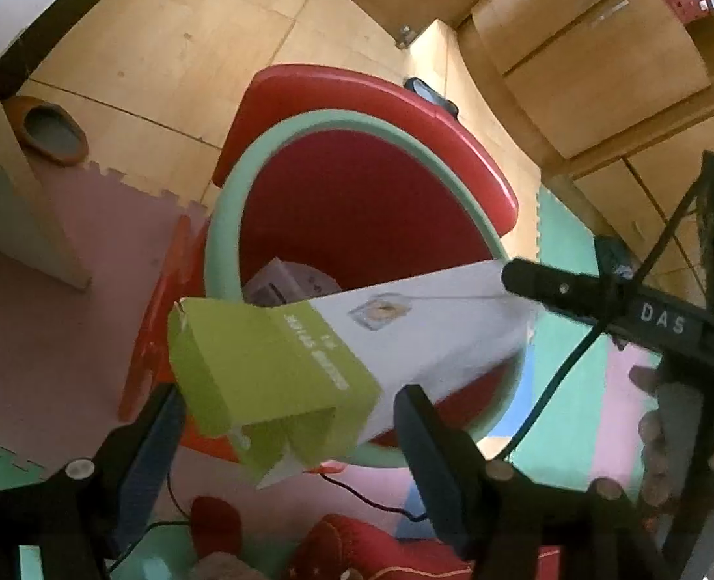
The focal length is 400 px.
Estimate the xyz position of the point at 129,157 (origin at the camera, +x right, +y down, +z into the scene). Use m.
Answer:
(-0.414, -0.251, 0.626)

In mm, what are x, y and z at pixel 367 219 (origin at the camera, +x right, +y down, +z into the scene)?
(11, -68, 387)

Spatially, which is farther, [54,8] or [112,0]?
[112,0]

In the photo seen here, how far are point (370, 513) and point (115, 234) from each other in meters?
0.731

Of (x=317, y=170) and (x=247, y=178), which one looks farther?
(x=317, y=170)

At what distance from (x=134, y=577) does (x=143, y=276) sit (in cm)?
55.2

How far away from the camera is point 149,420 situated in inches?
3.41

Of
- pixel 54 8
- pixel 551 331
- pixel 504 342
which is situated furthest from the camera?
pixel 551 331

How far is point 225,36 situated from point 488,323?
936mm

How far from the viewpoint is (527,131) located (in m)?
1.177

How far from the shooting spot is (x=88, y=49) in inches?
23.78

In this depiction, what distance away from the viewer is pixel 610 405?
1350 millimetres

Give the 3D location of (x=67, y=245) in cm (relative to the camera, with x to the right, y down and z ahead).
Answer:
(-35.9, -5.6, 40.2)

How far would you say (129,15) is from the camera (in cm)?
66.3

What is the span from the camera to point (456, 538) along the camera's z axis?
0.230 ft

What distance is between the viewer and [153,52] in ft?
2.235

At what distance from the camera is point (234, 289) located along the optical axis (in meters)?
0.191

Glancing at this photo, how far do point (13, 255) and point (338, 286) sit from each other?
0.518m

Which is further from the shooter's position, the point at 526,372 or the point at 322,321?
the point at 526,372

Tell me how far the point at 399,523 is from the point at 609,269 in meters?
1.207

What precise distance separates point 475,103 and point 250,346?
130.4 cm

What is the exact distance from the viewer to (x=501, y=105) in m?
1.164

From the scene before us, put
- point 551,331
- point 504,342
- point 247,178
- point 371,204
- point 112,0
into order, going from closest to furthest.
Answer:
point 504,342
point 247,178
point 371,204
point 112,0
point 551,331
